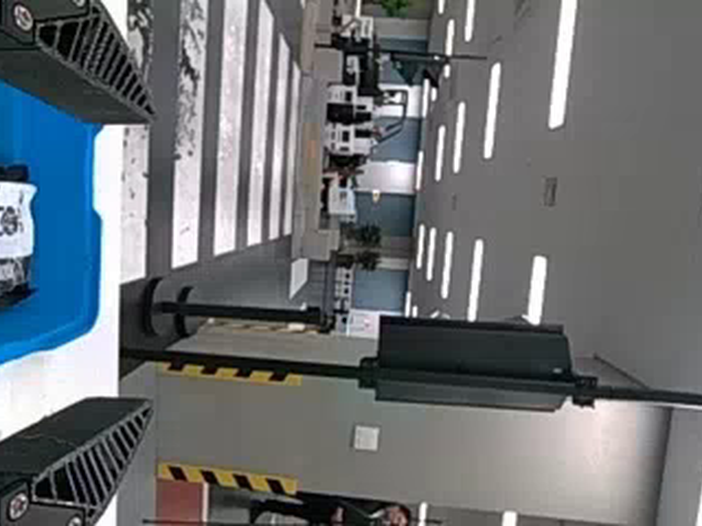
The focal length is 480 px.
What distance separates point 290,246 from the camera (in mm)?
6851

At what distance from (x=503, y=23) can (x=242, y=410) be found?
6314mm

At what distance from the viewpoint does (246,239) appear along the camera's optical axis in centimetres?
434.6

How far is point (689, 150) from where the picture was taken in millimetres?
2604

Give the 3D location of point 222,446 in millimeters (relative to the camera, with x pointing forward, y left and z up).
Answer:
(2603, 715, -1020)

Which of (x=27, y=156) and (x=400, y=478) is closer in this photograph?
(x=27, y=156)

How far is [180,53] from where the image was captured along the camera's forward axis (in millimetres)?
2558

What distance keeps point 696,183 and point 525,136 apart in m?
3.018

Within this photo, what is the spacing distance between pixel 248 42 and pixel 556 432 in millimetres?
3578

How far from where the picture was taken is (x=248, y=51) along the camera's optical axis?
3.884 metres

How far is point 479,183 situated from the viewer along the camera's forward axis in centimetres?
724.7

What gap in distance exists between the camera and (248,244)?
4.419 m

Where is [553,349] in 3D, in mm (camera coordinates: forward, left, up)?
(1816, -760, -327)

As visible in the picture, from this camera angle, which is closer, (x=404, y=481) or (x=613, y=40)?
(x=404, y=481)

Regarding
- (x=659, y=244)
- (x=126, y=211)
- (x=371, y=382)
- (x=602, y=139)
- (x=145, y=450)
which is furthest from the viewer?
(x=602, y=139)

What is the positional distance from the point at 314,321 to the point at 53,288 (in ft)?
6.989

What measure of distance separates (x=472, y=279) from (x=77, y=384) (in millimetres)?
6584

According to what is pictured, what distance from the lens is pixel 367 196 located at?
400.39 inches

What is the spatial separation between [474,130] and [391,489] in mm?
6366

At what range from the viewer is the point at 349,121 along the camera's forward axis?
954.5 centimetres

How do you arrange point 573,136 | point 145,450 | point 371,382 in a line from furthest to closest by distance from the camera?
point 573,136
point 145,450
point 371,382

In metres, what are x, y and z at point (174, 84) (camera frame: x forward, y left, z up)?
(2.516, 0.957, 0.970)
